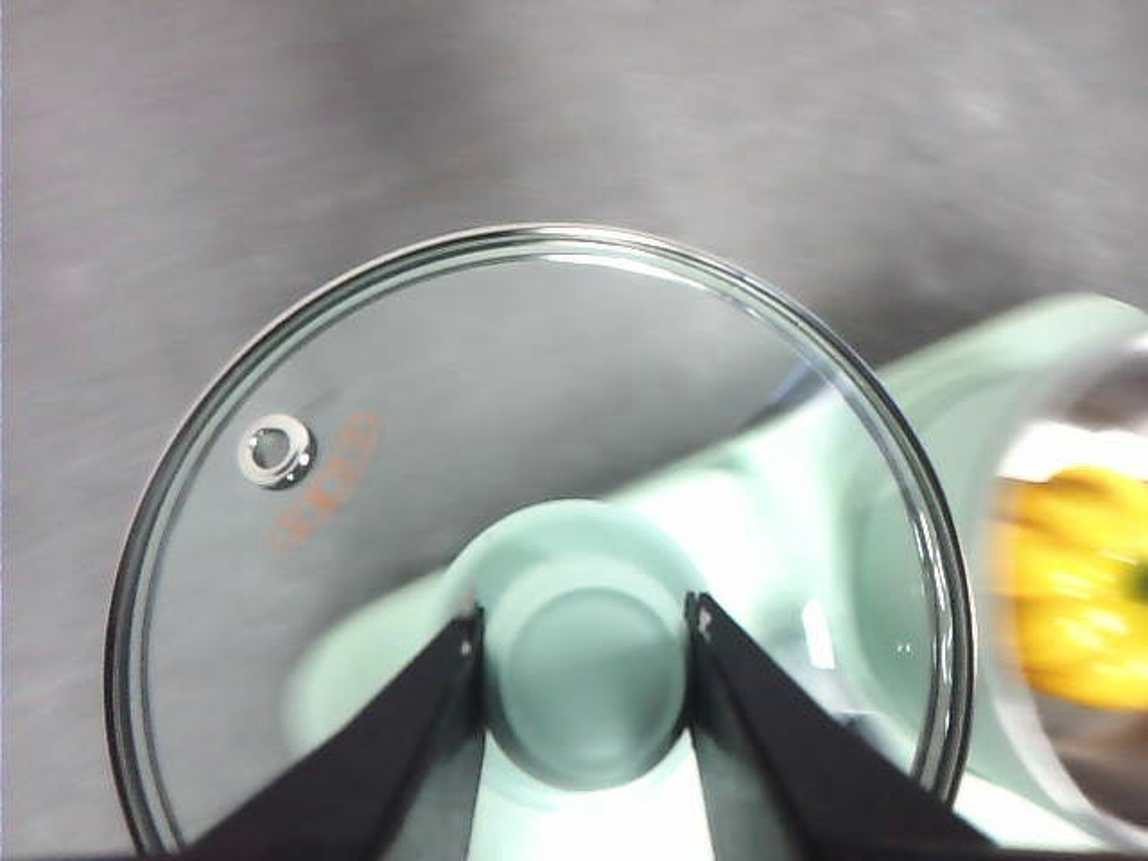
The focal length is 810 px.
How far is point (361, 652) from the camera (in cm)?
26.2
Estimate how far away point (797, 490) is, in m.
0.267
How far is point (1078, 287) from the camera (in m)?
0.382
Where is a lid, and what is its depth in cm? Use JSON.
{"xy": [499, 393], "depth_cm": 33.5}
